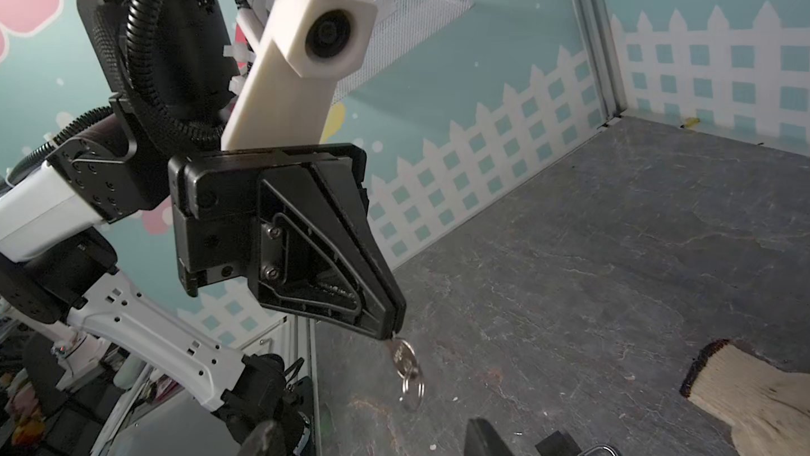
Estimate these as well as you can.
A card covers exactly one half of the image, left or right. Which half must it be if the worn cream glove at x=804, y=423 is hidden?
right
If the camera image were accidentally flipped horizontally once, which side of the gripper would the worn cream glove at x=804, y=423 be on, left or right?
left
